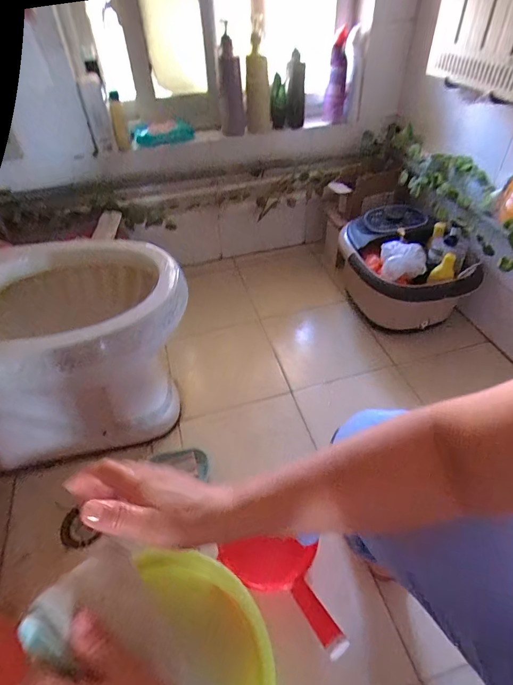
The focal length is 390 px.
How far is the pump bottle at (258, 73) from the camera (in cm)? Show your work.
Opposite edges: (256, 14), (259, 133)
Actual size ≈ 37.9 cm
Apparent size = √((259 - 256)² + (133 - 14)²) = 119 px
Depth = focal length × actual size / apparent size = 390 × 37.9 / 119 = 124.2 cm
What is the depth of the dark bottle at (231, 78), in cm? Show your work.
Opposite edges: (226, 20), (234, 136)
Actual size ≈ 37.3 cm
Apparent size = √((234 - 226)² + (136 - 20)²) = 116 px
Depth = focal length × actual size / apparent size = 390 × 37.3 / 116 = 125.4 cm
